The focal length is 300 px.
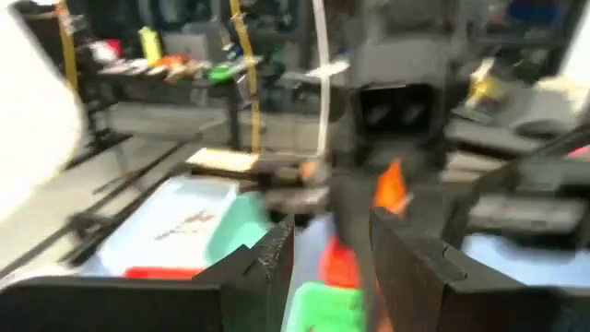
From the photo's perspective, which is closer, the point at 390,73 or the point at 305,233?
the point at 390,73

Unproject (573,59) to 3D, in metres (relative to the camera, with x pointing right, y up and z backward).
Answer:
(2.332, 0.925, -2.500)

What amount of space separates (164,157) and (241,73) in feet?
3.291

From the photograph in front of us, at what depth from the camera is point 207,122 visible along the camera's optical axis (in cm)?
310.5

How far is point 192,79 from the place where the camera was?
178.2 centimetres

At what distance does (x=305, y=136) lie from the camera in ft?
9.409

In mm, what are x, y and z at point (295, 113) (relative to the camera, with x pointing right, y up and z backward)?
(-26, 633, -3437)

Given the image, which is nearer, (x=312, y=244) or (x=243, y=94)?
(x=312, y=244)

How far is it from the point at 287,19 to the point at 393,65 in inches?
138.44

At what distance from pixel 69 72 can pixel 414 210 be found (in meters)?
2.325

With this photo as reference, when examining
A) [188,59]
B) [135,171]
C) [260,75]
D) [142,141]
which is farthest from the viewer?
[260,75]

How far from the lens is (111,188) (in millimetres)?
2019

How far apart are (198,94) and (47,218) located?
59.74 inches

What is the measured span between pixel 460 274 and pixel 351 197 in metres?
0.099

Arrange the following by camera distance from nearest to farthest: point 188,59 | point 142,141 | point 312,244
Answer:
point 312,244 < point 188,59 < point 142,141

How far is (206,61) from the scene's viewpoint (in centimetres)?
203.8

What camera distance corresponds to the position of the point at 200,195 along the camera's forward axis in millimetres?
528

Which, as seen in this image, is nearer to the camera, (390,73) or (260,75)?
(390,73)

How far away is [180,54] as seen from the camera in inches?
82.12

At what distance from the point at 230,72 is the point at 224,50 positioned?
1.060ft

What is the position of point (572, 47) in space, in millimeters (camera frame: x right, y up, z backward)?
(2314, 1025, -2498)

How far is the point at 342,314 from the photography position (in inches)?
13.24

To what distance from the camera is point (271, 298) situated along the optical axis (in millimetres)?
66
